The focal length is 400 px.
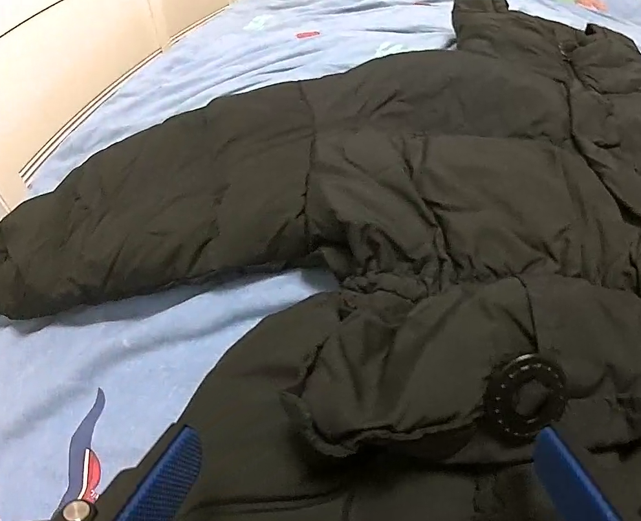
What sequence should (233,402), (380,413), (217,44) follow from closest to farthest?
1. (380,413)
2. (233,402)
3. (217,44)

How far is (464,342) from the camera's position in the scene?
4.83 inches

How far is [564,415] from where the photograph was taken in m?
0.107

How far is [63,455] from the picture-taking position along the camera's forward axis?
0.206m

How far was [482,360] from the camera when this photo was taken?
0.117 meters

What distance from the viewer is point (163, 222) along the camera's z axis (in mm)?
255

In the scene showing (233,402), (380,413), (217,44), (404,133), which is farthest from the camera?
(217,44)

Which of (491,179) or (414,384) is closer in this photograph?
(414,384)

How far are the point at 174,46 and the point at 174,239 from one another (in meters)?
0.633

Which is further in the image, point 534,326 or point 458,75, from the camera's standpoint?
point 458,75

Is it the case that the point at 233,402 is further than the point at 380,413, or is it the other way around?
the point at 233,402

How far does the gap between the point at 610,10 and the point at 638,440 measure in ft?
4.152

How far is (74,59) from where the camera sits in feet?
2.477

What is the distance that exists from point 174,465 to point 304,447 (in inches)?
2.42

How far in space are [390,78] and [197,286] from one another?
238 millimetres

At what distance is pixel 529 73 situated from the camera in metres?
0.327

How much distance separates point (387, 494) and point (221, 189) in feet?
0.709

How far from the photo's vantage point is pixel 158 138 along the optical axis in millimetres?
329

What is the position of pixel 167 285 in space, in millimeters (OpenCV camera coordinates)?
(-103, 15, 253)

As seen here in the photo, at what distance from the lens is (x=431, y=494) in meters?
0.118

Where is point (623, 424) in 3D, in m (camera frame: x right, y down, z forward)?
(0.106, 0.055, 0.100)

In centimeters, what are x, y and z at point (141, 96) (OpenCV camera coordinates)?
(-27.1, -24.9, 51.9)

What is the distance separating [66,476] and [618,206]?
41.6 centimetres
